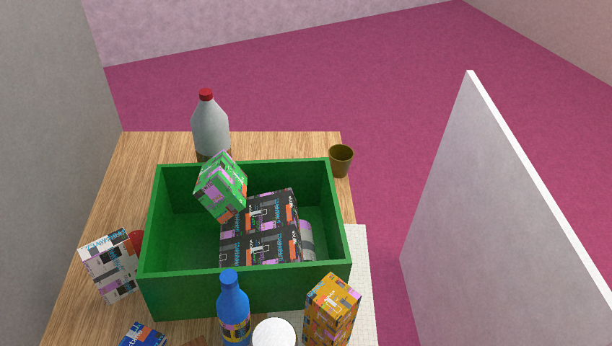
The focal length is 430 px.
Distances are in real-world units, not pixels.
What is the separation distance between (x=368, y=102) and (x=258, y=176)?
188.3 cm

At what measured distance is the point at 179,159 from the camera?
4.062 ft

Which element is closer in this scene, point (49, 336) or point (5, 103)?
point (5, 103)

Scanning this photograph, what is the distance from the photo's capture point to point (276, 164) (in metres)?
1.009

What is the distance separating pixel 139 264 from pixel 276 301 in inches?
11.11

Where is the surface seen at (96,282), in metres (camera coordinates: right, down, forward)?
(-0.415, 0.216, 0.844)

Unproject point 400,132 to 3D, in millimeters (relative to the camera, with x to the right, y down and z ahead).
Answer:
(568, -242, 2571)

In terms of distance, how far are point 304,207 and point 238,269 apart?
1.203 ft

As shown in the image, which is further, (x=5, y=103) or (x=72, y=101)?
(x=72, y=101)

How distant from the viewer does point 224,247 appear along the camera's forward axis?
0.927m

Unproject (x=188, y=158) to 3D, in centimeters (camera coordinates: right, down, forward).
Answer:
(-34.3, -4.3, 124.4)

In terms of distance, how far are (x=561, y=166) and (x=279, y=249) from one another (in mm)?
2159

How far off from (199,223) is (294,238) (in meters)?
0.298

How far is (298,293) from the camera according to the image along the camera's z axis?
2.861 feet

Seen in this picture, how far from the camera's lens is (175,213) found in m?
1.090

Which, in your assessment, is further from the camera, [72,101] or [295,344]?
[72,101]

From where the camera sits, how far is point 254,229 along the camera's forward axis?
0.939 m

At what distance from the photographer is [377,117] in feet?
8.766

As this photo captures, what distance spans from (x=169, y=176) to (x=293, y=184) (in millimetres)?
295

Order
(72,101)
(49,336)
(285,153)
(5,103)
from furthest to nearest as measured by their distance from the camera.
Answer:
(285,153) > (72,101) > (49,336) > (5,103)

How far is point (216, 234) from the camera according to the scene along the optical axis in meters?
1.051

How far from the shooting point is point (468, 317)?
4.070ft

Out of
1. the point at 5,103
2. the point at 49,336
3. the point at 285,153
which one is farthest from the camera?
the point at 285,153
